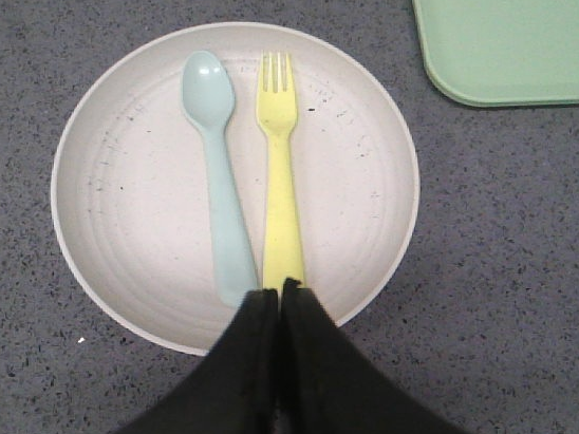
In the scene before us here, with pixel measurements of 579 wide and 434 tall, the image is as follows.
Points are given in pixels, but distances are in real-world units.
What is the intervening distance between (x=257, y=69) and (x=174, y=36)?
0.054 metres

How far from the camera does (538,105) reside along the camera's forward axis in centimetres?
33.6

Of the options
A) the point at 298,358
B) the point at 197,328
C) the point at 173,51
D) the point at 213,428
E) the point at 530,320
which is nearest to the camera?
the point at 213,428

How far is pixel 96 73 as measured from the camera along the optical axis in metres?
0.334

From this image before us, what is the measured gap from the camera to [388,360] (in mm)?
275

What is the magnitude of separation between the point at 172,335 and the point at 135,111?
143 millimetres

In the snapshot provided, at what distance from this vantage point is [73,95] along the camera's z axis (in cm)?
32.7

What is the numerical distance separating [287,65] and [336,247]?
4.72 inches

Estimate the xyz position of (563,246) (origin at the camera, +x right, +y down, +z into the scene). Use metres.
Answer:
(0.157, 0.017, 0.302)

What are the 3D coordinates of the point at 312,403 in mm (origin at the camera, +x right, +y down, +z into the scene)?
(3, 27, 76)

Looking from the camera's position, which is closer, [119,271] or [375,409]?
[375,409]

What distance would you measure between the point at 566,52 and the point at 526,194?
0.110 meters

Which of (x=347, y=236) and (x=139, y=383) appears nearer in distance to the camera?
(x=139, y=383)

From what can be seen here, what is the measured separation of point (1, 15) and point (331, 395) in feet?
1.223

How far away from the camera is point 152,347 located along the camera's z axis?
10.75 inches

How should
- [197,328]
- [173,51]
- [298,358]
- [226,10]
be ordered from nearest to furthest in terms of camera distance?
[298,358], [197,328], [173,51], [226,10]

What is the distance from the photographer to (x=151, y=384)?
266 mm

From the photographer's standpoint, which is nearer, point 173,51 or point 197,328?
point 197,328

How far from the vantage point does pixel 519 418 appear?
268 mm

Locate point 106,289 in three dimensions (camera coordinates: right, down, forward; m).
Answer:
(-0.095, 0.038, 0.268)

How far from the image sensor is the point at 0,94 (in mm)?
324

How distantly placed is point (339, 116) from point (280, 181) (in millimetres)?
60

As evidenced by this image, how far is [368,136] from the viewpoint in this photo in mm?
315
